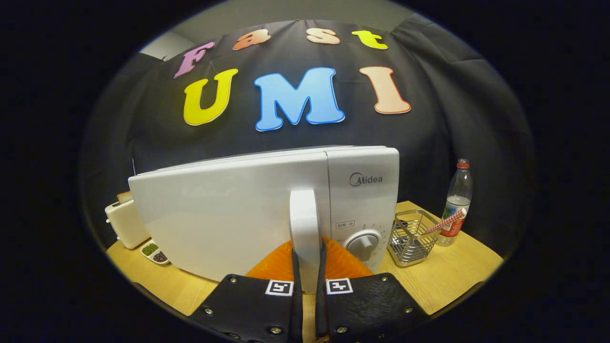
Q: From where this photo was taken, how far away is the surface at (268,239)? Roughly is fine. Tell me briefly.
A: About 0.13 m.
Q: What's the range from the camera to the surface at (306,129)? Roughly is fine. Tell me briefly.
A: Looks like 0.53 m.
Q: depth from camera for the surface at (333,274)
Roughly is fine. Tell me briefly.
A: Approximately 0.08 m.
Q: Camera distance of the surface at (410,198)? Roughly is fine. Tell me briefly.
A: Estimated at 0.52 m.
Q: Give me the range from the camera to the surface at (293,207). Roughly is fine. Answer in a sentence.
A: The depth is 0.11 m.
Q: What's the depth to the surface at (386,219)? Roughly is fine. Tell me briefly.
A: Looks like 0.13 m.
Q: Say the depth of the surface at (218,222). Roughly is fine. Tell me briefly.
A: 0.13 m or so.
